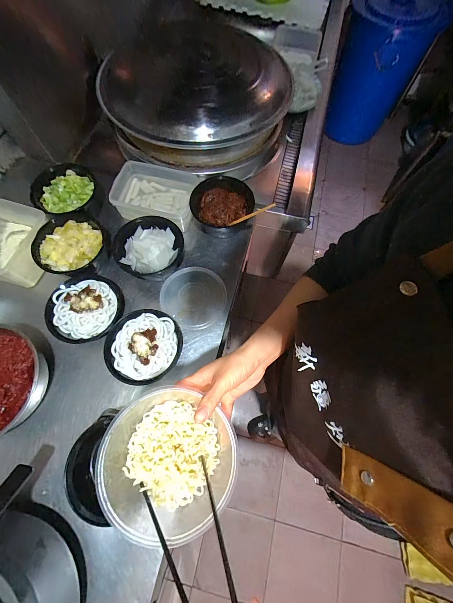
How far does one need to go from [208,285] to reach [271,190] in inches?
28.41

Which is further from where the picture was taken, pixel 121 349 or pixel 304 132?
pixel 304 132

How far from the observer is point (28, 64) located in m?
0.704

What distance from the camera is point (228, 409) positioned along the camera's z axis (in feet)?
1.285

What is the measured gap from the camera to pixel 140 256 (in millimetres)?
637

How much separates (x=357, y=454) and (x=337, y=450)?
0.036m

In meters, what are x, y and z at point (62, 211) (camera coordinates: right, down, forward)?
(-0.436, -0.240, 0.670)

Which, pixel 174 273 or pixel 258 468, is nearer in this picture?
pixel 174 273

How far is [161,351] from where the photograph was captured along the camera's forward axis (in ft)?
1.890

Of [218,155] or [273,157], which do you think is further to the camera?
[273,157]

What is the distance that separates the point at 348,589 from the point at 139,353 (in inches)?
55.80

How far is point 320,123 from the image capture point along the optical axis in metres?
1.084

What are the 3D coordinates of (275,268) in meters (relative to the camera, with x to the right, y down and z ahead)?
(0.227, -0.152, 1.164)

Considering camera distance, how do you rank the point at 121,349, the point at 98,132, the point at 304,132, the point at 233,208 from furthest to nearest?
the point at 304,132
the point at 98,132
the point at 233,208
the point at 121,349

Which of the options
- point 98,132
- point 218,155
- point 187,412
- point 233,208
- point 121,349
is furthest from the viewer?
point 98,132

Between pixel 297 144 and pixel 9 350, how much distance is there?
3.899 feet

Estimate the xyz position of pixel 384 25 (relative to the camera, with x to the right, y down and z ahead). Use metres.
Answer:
(1.003, -1.758, 1.603)

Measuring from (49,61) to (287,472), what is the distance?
1824 millimetres

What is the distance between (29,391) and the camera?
0.562 meters

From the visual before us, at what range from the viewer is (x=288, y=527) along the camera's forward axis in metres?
1.177

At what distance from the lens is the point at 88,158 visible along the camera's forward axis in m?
0.945

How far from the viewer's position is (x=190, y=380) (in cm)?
37.9

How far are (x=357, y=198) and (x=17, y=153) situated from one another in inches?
86.77
